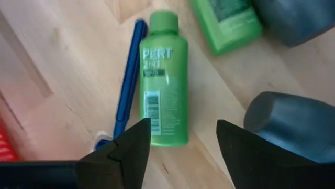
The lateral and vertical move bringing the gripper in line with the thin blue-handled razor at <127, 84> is 4.5 centimetres to the left and 1.6 centimetres up.
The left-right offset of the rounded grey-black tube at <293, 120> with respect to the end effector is 6.0 centimetres to the right.
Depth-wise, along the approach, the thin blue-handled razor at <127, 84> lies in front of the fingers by 3.9 centimetres.
